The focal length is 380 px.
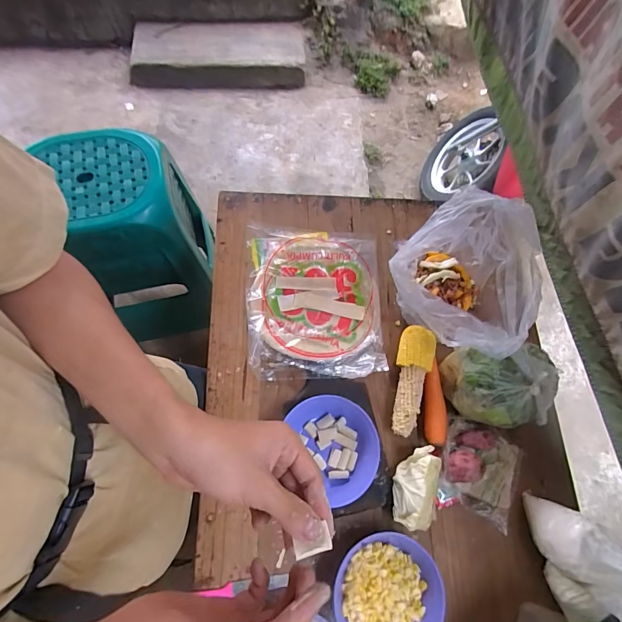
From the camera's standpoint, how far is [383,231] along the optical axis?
2.460 ft

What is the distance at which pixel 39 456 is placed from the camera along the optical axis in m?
0.267

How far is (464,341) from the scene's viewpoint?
54.2 centimetres

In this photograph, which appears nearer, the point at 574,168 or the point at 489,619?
the point at 489,619

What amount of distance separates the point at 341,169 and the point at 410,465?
1632mm

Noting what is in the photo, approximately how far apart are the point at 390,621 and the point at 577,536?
0.943 ft

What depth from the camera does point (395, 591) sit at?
0.543 meters

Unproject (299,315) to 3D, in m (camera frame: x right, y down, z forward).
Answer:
(-0.020, 0.008, 0.661)

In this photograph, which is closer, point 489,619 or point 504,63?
point 489,619

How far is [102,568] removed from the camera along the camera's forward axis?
35.5 centimetres

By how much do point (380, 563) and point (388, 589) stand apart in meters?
0.035

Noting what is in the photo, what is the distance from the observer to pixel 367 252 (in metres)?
0.710

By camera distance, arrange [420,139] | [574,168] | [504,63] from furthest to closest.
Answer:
[420,139] → [504,63] → [574,168]

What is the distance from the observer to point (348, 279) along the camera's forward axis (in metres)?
0.689

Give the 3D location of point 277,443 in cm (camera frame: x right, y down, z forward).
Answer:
(-2.5, 9.8, 28.3)

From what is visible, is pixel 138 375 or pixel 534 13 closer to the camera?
pixel 138 375

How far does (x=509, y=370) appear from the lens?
0.578m

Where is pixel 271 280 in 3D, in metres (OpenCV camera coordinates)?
(-0.070, -0.054, 0.669)

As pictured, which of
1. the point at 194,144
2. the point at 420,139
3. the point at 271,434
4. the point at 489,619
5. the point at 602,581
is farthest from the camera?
the point at 420,139

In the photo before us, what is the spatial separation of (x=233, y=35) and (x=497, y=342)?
85.51 inches

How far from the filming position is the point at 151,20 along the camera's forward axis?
6.530 feet

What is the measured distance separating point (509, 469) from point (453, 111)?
2.381 m

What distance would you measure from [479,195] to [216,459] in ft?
1.663
